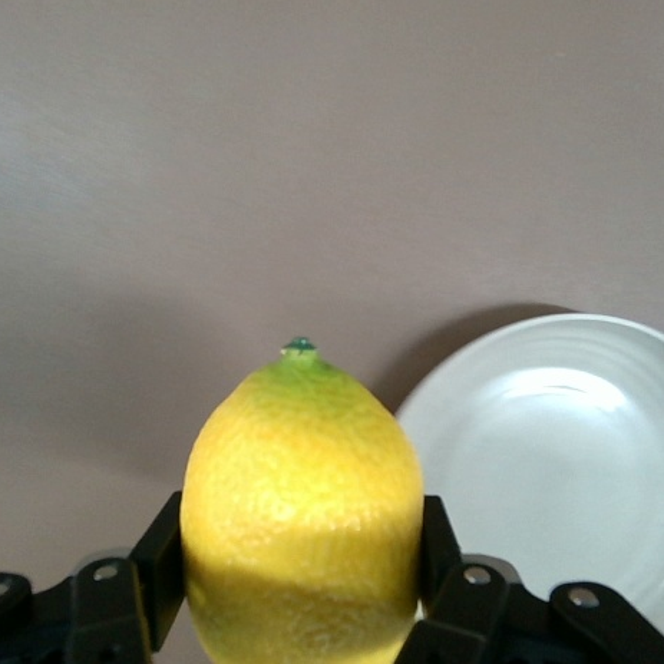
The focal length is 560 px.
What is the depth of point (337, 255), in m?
0.268
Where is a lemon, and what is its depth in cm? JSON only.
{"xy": [303, 499], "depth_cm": 12.0}
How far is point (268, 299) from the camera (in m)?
0.268
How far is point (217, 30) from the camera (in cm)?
24.9
